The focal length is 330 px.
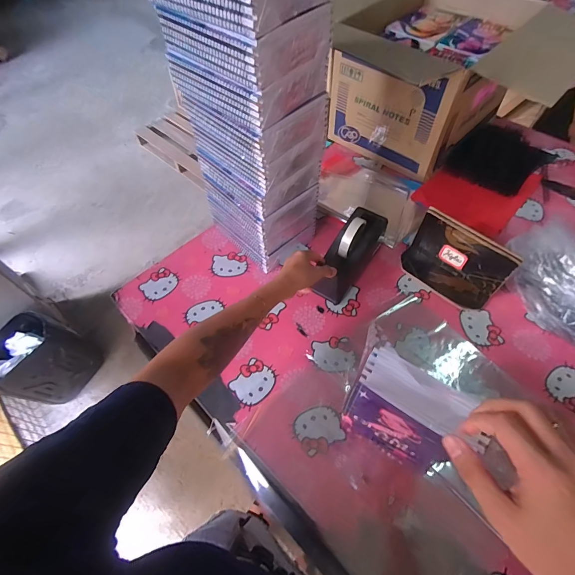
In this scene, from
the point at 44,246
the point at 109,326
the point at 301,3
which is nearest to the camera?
the point at 301,3

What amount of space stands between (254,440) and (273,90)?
1.785ft

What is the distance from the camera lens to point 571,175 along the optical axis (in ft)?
3.013

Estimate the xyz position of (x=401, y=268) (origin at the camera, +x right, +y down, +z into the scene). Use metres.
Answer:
(0.259, -0.044, 0.761)

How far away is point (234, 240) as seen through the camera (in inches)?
31.78

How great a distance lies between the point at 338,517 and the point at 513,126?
115.2 cm

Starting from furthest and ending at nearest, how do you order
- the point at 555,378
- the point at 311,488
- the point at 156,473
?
the point at 156,473, the point at 555,378, the point at 311,488

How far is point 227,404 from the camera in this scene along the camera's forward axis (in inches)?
23.78

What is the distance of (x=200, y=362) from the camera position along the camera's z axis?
421 millimetres

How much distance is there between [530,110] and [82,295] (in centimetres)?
285.2

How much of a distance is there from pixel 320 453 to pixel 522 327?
1.572 feet

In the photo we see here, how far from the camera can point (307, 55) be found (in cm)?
46.6

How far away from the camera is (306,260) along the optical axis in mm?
594

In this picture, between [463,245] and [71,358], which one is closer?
[463,245]

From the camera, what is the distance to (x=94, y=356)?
1.560m

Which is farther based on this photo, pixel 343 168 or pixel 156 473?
pixel 156 473

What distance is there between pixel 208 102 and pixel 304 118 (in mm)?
153

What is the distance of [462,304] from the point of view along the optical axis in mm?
702

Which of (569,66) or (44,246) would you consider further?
(44,246)

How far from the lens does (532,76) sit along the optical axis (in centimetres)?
63.9

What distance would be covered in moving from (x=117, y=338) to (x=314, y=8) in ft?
5.366

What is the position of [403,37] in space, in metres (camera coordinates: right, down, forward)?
(0.317, -0.682, 0.912)

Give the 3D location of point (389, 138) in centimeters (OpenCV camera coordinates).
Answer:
(27.3, -39.8, 89.3)
